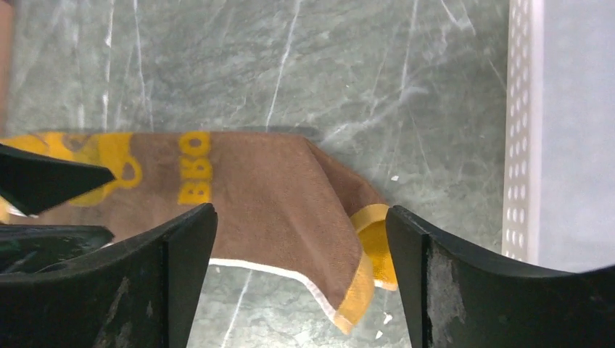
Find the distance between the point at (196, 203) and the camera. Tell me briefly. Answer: Close to 314 mm.
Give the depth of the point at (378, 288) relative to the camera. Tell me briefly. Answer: Maybe 262 mm.
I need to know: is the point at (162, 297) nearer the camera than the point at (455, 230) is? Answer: Yes.
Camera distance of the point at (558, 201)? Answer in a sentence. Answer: That's 227 mm.
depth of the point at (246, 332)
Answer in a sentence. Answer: That's 294 mm.
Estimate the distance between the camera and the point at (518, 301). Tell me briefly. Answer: 52 mm.
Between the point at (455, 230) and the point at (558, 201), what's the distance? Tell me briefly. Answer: Somewhere around 73 mm.
